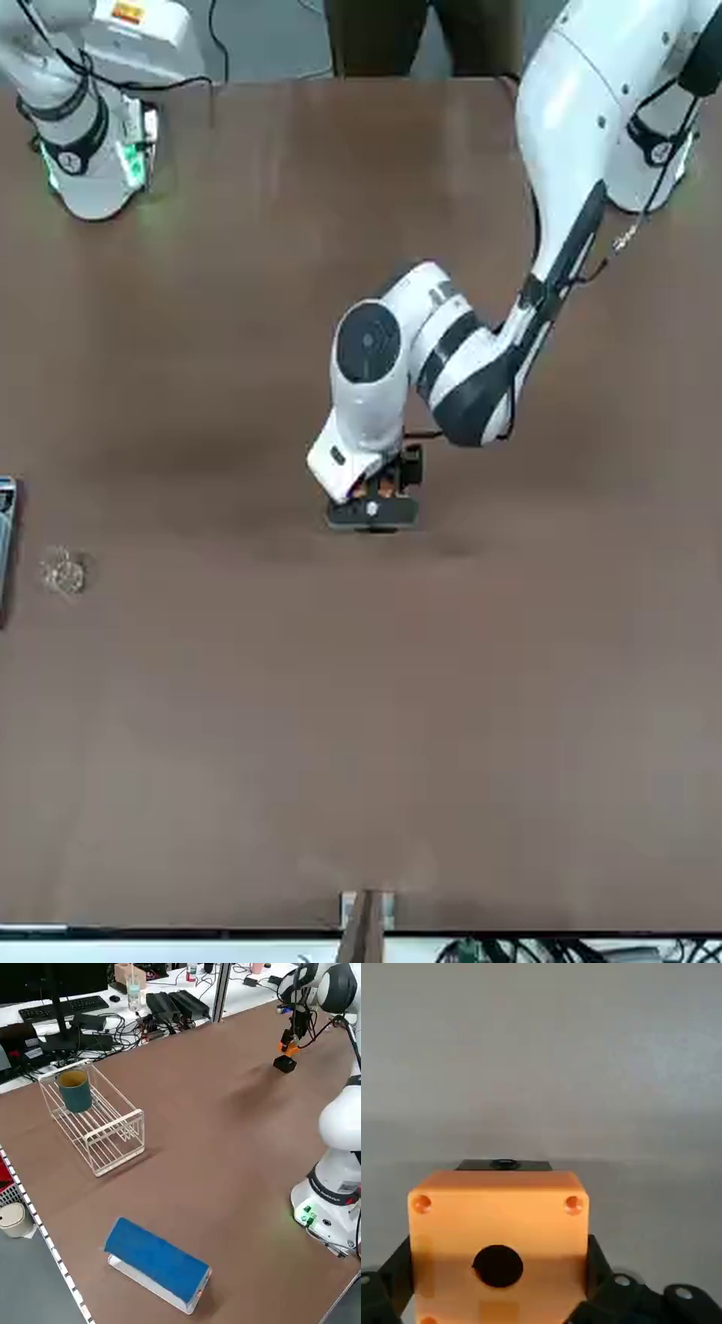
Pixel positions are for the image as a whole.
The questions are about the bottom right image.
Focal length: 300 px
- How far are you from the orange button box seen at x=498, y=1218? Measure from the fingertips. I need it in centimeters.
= 4.0
